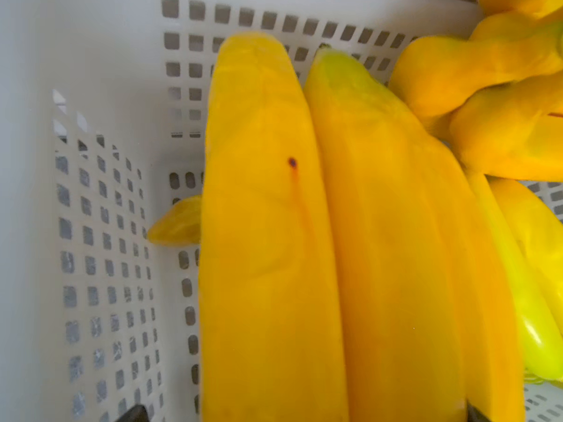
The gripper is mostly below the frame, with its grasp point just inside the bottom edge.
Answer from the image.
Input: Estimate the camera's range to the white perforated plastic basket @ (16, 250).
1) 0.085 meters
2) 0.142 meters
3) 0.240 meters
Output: 1
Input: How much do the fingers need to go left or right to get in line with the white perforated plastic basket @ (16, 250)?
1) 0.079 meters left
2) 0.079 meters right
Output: 1
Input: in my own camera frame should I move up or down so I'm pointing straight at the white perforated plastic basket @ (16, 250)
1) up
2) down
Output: 1
